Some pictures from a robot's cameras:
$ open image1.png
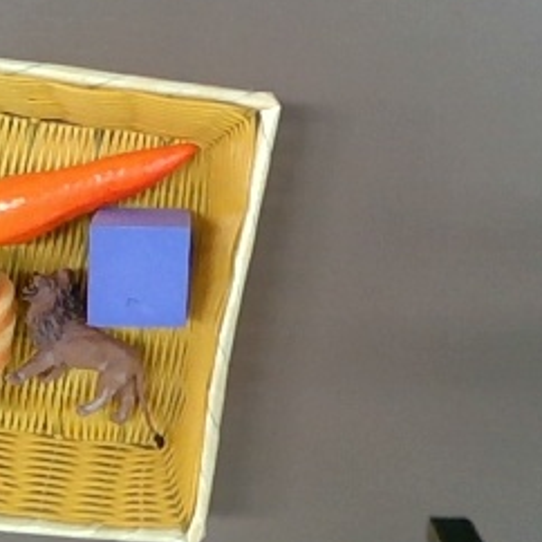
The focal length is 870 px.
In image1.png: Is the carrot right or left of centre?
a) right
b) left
b
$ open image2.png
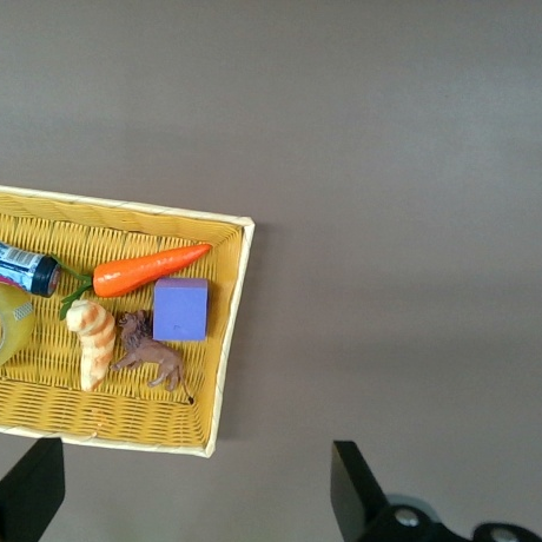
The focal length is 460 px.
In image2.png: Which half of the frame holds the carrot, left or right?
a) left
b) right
a
